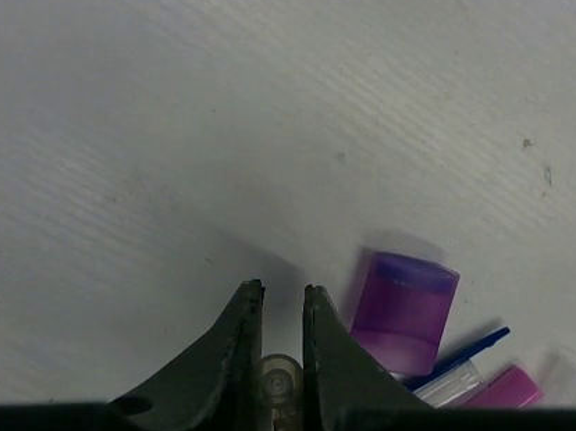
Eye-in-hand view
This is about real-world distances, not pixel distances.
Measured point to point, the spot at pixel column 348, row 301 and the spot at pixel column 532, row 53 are nine centimetres apart.
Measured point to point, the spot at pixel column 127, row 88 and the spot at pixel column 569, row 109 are thirteen centimetres apart.
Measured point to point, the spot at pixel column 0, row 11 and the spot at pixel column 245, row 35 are six centimetres apart.
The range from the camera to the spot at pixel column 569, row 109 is fifteen centimetres.
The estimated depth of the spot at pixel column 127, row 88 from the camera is fifteen centimetres.
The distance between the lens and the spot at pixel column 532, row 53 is fifteen centimetres.
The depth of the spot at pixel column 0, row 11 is fourteen centimetres.
